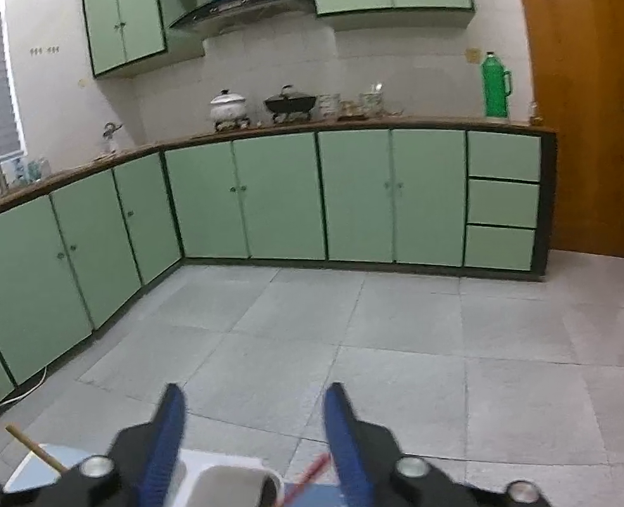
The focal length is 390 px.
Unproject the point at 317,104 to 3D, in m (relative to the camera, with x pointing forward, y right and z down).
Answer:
(2.129, 0.053, -0.860)

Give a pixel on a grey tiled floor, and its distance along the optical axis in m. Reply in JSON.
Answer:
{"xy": [443, 341], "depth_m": 1.449}

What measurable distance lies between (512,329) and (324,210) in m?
1.097

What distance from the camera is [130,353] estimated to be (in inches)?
59.34

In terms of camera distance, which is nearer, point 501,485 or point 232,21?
point 501,485

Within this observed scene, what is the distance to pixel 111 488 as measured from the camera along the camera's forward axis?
0.065m

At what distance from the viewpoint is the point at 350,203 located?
197.2cm

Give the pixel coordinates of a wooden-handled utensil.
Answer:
(35, 446)

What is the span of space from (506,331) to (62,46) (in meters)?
2.920

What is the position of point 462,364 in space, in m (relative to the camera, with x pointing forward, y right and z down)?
(1.312, 0.565, 0.386)

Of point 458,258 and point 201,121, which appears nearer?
point 458,258

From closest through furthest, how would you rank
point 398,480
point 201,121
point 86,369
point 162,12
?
1. point 398,480
2. point 86,369
3. point 162,12
4. point 201,121

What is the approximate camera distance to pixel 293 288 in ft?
6.473

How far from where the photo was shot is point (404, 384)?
1.247m

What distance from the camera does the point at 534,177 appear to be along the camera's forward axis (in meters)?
1.629

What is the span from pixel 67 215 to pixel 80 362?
0.663m

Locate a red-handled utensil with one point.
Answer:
(305, 484)

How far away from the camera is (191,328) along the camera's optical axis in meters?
1.671

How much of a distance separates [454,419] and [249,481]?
3.254 ft

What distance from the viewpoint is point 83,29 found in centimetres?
199.8
